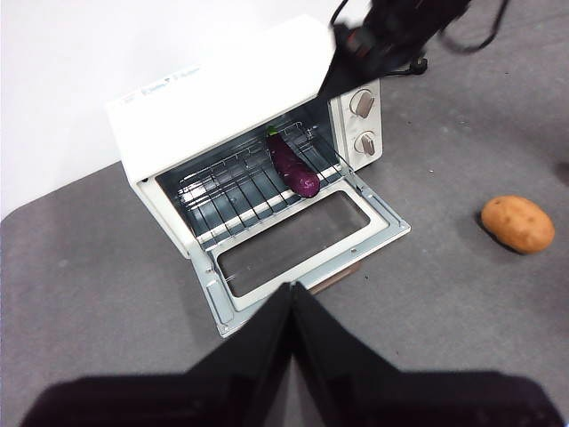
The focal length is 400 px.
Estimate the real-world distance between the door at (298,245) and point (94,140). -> They're about 49.7 centimetres apart.
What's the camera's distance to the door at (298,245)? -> Depth: 63.3 centimetres.
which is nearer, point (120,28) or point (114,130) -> Point (114,130) is closer to the camera.
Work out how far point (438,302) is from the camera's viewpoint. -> I'd say 52.6 centimetres.
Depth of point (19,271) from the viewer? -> Its depth is about 72.7 centimetres.
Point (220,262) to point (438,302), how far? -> About 32.7 centimetres, straight-line.
